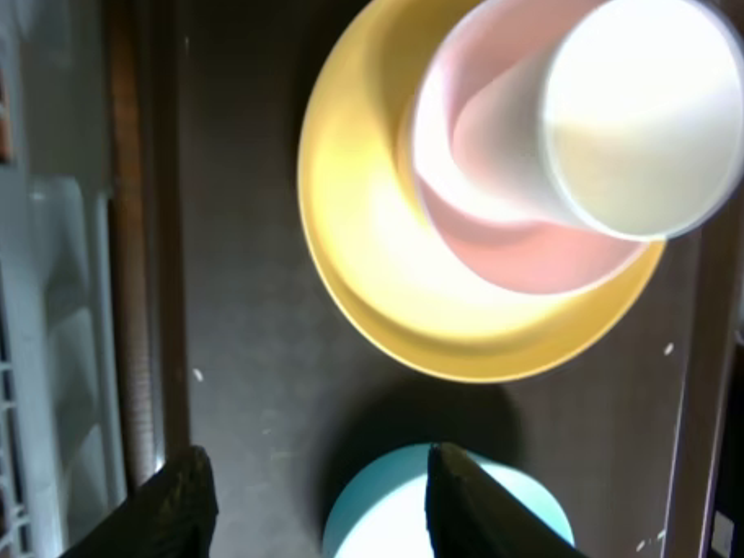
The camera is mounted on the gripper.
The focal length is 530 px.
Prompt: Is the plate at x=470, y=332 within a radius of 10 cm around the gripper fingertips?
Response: No.

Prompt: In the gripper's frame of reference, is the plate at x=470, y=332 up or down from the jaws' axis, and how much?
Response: The gripper's vertical error to the plate at x=470, y=332, expressed in its own frame, is 6.1 cm down.

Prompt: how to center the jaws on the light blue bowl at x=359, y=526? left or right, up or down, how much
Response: Move the gripper 2.0 cm to the right and 11.6 cm down.

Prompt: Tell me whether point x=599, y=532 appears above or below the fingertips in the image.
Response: Point x=599, y=532 appears below the fingertips in the image.

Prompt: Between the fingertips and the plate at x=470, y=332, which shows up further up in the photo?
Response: In the photo, the plate at x=470, y=332 appears further up.

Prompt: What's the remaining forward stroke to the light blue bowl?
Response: Estimated 8.4 cm.

